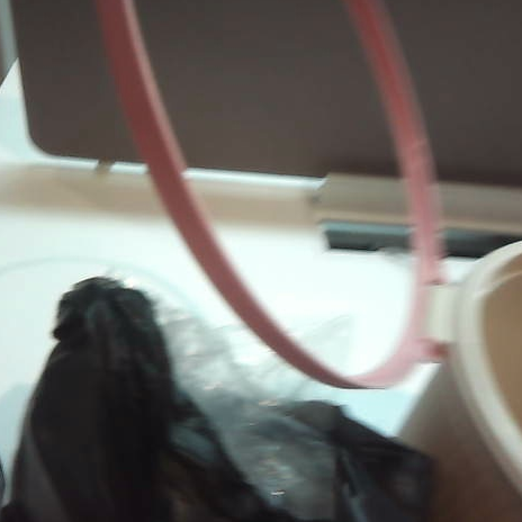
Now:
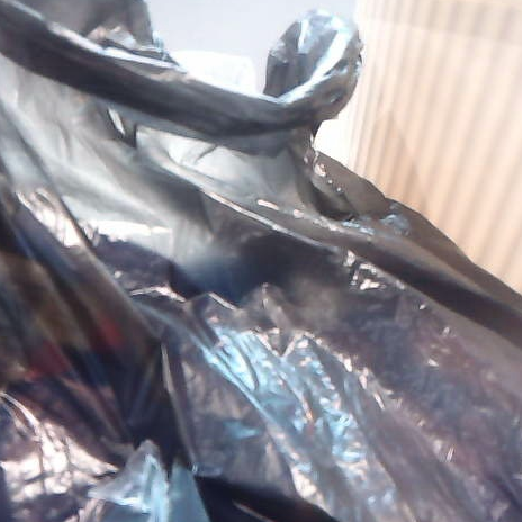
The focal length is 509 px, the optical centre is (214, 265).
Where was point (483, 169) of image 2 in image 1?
out of view
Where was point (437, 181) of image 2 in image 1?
out of view
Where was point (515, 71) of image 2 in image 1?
out of view
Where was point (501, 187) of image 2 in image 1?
out of view
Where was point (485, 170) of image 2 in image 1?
out of view
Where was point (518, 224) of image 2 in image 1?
out of view
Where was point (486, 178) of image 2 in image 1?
out of view
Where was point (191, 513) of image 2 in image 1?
on the gripper
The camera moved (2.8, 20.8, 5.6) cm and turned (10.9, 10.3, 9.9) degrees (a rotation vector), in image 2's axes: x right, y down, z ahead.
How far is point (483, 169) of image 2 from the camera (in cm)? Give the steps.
Same point in image 1: out of view, so can't triangulate
Depth by eye ≈ 18.7 cm
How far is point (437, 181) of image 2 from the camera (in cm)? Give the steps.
Same point in image 1: out of view, so can't triangulate
Depth by eye ≈ 20.4 cm
